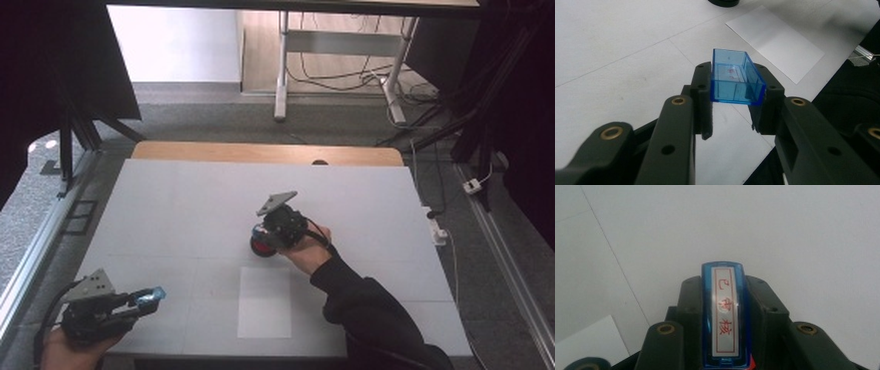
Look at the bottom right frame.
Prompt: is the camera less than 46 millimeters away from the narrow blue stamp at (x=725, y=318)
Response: no

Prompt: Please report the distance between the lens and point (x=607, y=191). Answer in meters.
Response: Point (x=607, y=191) lies at roughly 0.193 meters from the camera.

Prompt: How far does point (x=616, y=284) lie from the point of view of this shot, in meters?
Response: The z-distance from the camera to point (x=616, y=284) is 0.159 meters.

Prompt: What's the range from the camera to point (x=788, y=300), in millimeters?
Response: The z-distance from the camera to point (x=788, y=300) is 174 millimeters.

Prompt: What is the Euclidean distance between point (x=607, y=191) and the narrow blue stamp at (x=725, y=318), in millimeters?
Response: A straight line from point (x=607, y=191) to the narrow blue stamp at (x=725, y=318) would be 175 millimeters long.

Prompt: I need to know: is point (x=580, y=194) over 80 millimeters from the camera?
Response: yes

